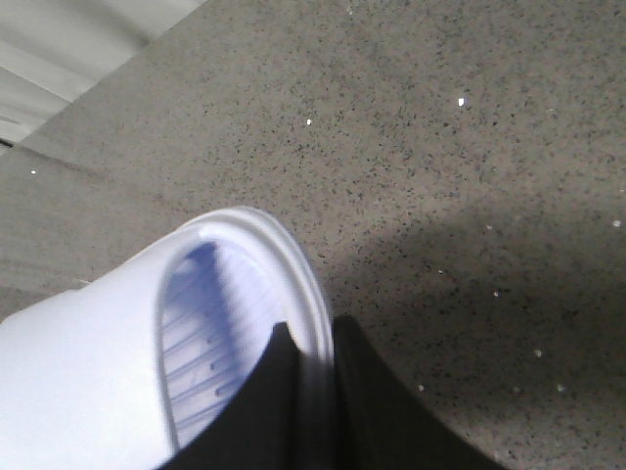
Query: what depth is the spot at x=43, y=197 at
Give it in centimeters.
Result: 72.8 centimetres
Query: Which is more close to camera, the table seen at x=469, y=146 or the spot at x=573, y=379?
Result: the spot at x=573, y=379
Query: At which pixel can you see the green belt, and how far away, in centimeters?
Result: not in view
